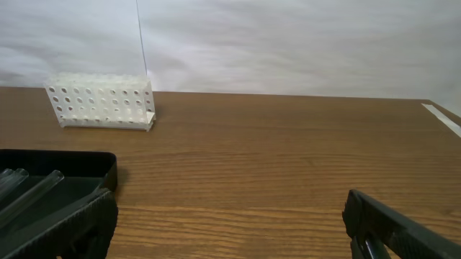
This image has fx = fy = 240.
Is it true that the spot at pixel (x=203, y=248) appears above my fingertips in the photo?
No.

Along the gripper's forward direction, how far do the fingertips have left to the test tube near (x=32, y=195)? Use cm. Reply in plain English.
Roughly 12.6 cm.

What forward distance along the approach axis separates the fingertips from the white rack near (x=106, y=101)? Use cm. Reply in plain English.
31.0 cm along the approach axis.

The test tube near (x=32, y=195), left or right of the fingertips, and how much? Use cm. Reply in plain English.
I'd say 27.2 cm left.

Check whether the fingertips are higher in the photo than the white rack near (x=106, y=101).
No.

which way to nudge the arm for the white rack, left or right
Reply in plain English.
Looks like left.

